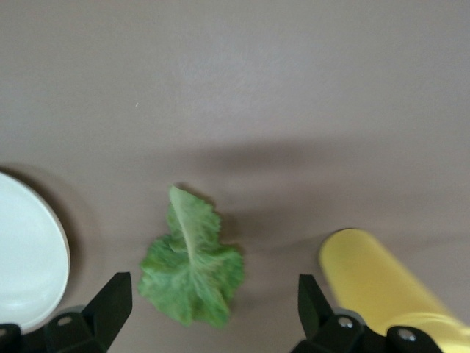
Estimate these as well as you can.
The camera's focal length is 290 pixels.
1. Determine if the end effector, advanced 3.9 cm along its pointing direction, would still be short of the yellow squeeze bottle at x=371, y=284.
Yep.
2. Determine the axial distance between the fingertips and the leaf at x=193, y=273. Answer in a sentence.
For the fingertips to be even with the leaf at x=193, y=273, the arm must advance 14.3 cm.
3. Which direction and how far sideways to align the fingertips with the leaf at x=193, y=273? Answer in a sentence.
Measured sideways from the fingers, the position of the leaf at x=193, y=273 is 3.6 cm to the left.
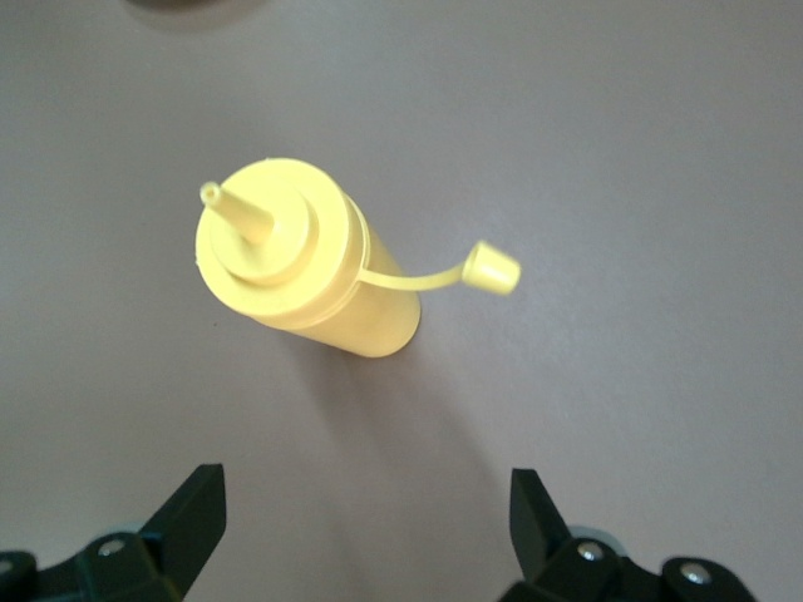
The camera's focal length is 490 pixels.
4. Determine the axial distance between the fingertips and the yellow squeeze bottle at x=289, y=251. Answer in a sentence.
For the fingertips to be even with the yellow squeeze bottle at x=289, y=251, the arm must advance 1.0 cm.
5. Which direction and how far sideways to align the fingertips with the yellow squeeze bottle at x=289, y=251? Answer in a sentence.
Measured sideways from the fingers, the position of the yellow squeeze bottle at x=289, y=251 is 2.8 cm to the left.
